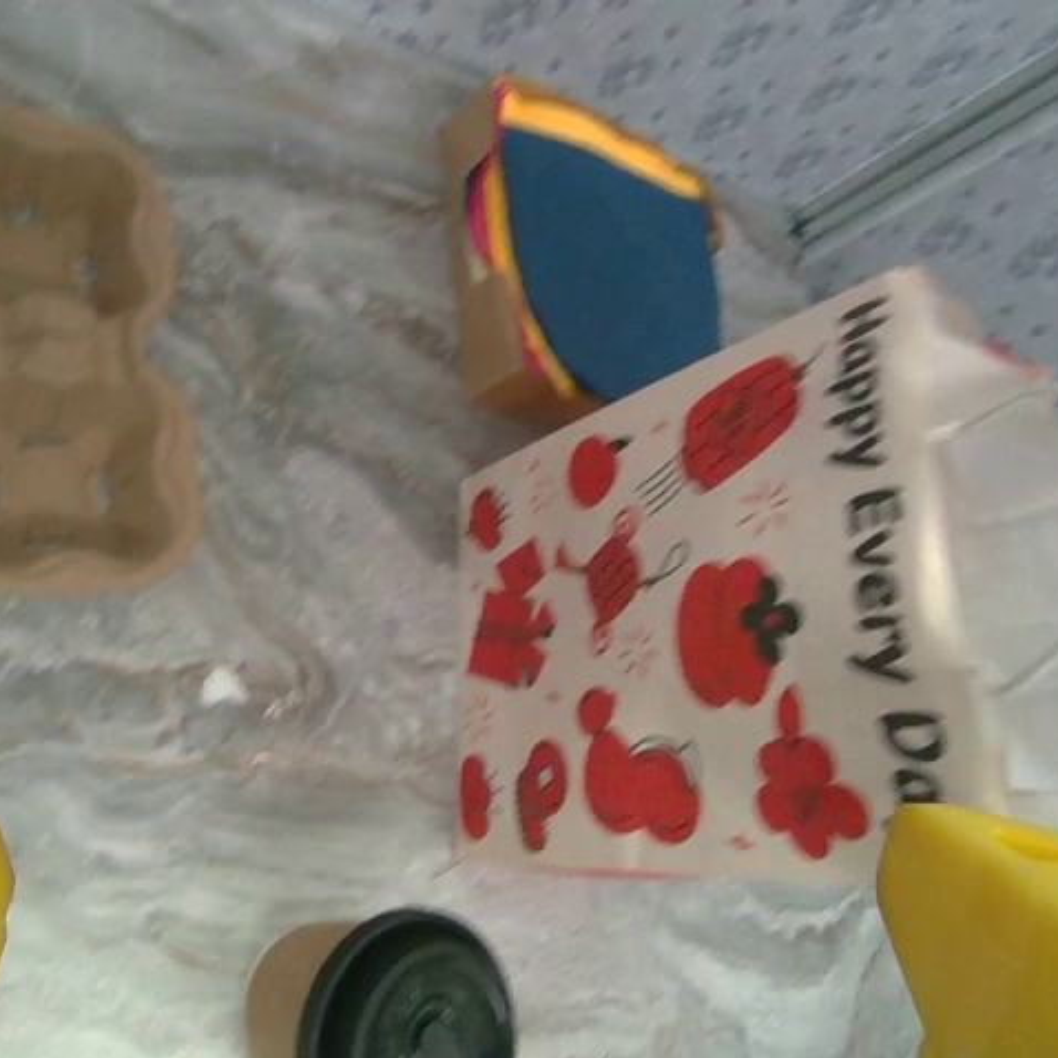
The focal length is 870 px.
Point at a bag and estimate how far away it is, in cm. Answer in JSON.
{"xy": [773, 596], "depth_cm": 30.4}
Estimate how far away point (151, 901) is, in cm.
35.6
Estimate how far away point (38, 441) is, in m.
0.376
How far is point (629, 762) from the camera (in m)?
0.351
